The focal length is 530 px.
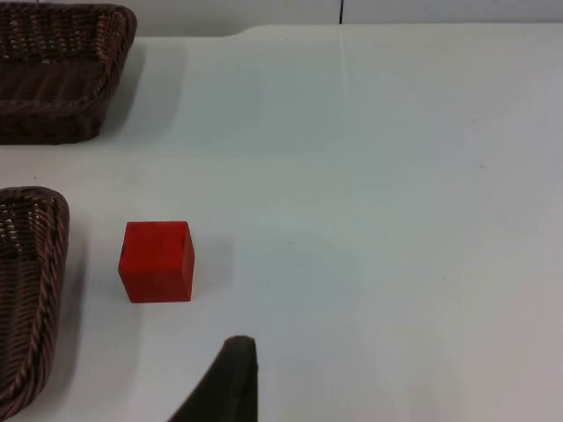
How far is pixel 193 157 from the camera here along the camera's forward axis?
0.558m

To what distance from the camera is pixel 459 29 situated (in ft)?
2.328

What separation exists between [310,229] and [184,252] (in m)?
0.129

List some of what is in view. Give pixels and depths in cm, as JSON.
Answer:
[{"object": "red cube", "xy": [157, 260], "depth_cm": 40.7}]

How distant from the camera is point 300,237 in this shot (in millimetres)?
487

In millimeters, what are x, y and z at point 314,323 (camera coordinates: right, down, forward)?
(27, 78, 429)

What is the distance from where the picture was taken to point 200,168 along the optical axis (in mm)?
548

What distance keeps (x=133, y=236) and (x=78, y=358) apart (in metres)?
0.101

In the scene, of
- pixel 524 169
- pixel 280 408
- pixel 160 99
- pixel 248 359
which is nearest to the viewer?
pixel 248 359

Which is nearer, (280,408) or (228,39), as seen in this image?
(280,408)

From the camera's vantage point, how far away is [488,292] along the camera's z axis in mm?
446

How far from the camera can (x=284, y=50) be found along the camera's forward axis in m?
0.684

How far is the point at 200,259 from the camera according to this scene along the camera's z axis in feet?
1.550

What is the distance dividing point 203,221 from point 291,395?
18.6 centimetres

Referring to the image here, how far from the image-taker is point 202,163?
552 millimetres

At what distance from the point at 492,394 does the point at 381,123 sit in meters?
0.310

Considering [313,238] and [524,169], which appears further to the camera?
[524,169]

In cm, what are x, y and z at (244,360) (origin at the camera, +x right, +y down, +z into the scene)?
(-0.7, 2.5, 9.9)
